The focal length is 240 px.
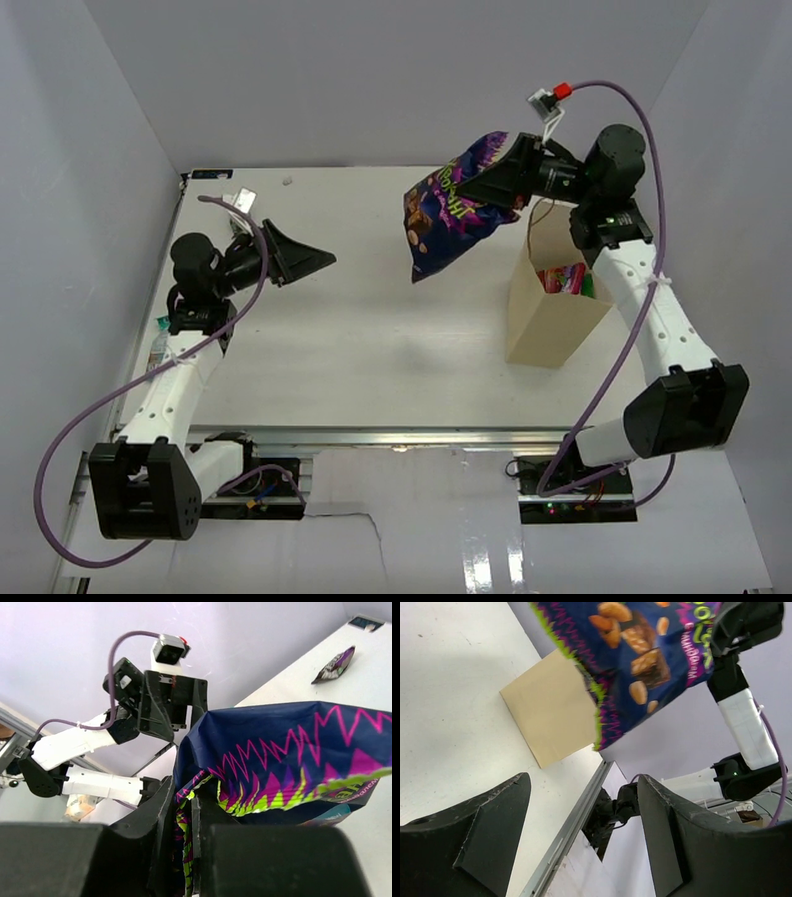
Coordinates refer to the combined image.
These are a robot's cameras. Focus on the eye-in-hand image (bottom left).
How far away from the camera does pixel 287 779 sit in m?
0.125

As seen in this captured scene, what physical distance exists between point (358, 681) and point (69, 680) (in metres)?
0.836

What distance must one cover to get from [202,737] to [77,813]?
1.154 metres

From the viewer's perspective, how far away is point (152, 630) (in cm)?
71.3

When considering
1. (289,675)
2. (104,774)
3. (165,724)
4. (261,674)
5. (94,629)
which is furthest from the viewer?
(261,674)

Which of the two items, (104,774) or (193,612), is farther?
(193,612)

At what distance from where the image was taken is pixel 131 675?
441mm

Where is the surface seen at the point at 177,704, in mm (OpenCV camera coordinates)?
(-33, -87, 435)

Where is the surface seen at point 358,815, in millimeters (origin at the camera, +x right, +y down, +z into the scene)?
(301, 116, 441)

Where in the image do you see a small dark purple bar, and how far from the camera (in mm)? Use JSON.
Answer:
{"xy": [333, 664], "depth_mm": 642}

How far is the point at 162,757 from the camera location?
0.985 metres

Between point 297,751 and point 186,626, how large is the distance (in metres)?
0.715

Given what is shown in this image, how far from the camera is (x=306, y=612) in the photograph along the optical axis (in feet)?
2.463

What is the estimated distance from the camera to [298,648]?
32.24 inches

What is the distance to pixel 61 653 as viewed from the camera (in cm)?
71.1

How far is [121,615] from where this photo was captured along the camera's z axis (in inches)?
26.58

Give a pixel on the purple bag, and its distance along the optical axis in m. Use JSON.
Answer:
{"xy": [288, 762], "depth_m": 0.124}

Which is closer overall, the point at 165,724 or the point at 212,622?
the point at 165,724

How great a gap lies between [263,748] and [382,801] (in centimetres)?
43.9
